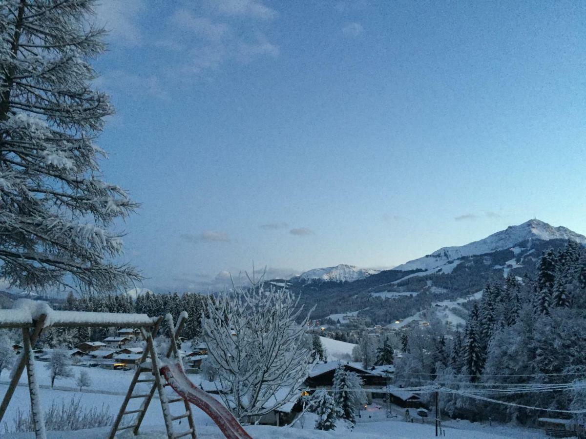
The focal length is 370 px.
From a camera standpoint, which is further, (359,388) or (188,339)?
(188,339)

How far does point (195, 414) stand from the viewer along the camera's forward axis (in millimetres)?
25906

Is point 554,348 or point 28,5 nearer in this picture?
point 28,5

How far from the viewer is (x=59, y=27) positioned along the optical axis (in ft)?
23.3

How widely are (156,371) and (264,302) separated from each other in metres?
5.22

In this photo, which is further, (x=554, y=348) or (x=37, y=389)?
(x=554, y=348)

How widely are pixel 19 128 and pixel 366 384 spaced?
62.5m

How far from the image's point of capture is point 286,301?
362 inches

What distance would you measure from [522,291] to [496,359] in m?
12.2

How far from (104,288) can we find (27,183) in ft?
7.21

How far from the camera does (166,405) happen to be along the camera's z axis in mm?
4246

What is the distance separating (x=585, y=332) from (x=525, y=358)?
16.8 feet

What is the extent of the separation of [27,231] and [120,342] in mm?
77724

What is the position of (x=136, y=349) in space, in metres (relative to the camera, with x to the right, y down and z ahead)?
(-27.58, 23.01, 65.25)

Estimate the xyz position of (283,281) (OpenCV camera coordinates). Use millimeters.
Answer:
(-252, 1650, 9781)

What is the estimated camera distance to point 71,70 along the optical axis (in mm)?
6730

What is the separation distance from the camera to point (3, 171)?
18.5ft

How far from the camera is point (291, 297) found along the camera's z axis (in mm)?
9398

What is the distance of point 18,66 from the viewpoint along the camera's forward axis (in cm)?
634

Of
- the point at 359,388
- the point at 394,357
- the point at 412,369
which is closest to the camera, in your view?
the point at 359,388

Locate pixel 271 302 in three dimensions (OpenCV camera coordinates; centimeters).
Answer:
(-54, 213, 945)

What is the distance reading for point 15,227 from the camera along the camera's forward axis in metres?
5.87

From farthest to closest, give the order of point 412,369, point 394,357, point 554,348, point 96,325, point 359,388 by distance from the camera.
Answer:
point 394,357
point 412,369
point 359,388
point 554,348
point 96,325
